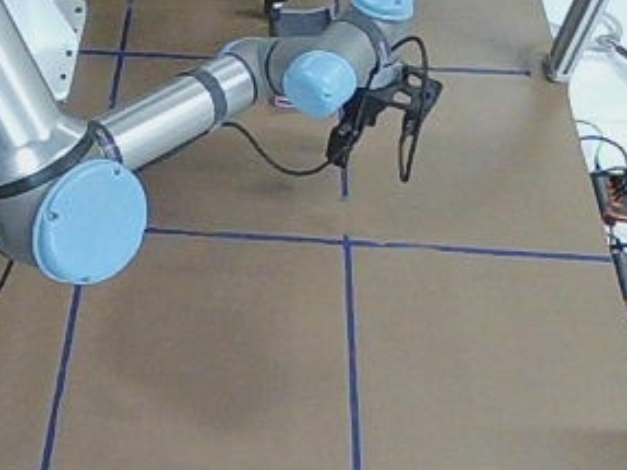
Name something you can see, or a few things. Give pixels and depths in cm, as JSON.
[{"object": "reacher grabber stick", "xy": [608, 31], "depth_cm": 166.0}]
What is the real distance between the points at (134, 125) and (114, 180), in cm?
21.9
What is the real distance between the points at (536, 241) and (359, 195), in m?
0.276
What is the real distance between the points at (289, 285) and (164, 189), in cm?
26.2
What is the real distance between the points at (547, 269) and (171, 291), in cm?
56.5
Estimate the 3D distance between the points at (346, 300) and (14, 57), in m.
0.670
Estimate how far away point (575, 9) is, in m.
1.330
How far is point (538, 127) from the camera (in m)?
1.377
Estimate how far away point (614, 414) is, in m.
1.076
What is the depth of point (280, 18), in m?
1.510
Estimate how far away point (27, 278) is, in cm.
119.6
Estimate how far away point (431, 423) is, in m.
1.068
